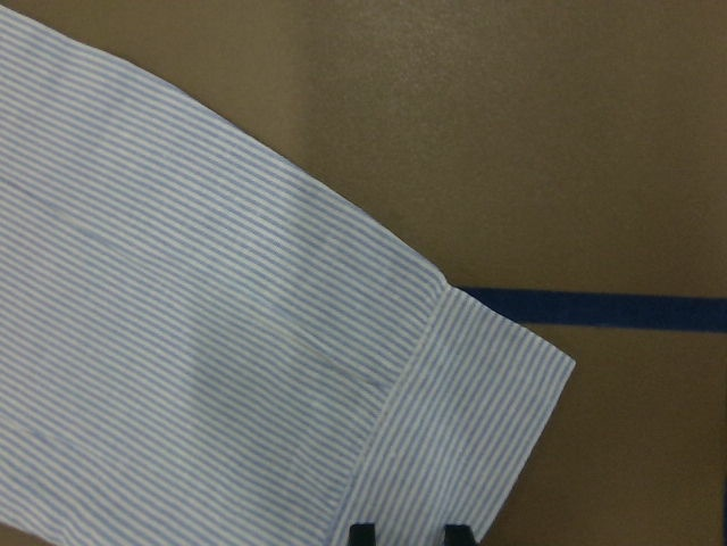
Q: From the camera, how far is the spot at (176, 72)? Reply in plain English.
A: 0.167 meters from the camera.
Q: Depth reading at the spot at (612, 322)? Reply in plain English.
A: Roughly 0.154 meters from the viewpoint.
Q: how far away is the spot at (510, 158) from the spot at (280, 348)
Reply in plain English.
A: That's roughly 0.090 meters.
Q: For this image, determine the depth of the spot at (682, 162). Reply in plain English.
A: The depth is 0.155 meters.
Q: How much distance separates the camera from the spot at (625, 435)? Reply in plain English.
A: 0.153 meters or so.
